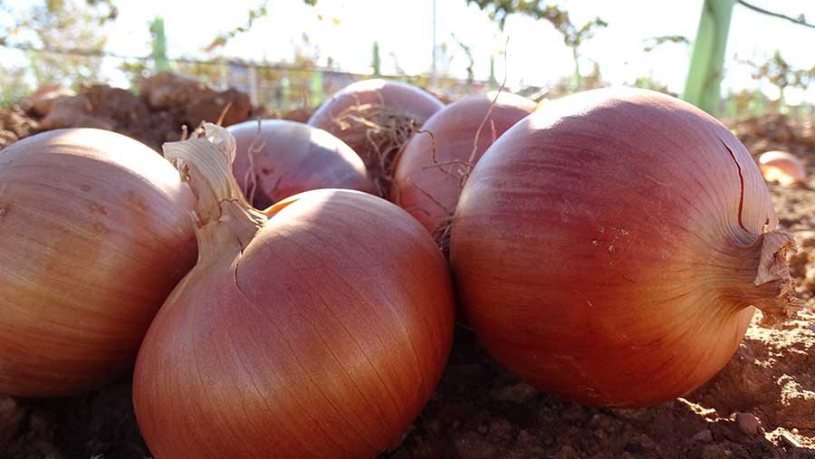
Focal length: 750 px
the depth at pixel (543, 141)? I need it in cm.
From the lens, pixel (543, 141) is about 22.1cm away.

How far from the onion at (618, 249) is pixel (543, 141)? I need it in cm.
distance from pixel (543, 141) to the onion at (618, 249) is roughly 3.9cm

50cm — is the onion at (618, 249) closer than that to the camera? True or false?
True.

